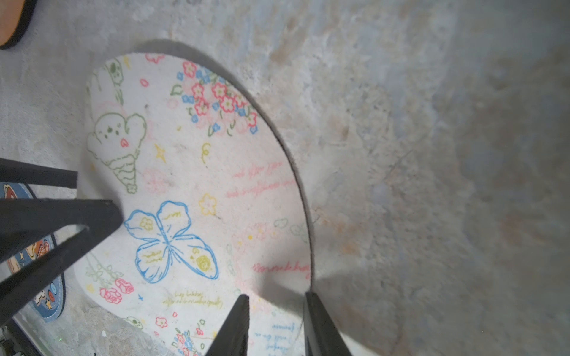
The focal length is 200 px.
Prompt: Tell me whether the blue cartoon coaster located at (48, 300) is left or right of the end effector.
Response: It's left for the blue cartoon coaster.

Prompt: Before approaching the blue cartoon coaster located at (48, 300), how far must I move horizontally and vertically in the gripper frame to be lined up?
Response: Move the gripper 28.4 centimeters to the left and 13.8 centimeters down.

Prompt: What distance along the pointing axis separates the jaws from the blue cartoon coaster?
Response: Looks like 9.7 centimeters.

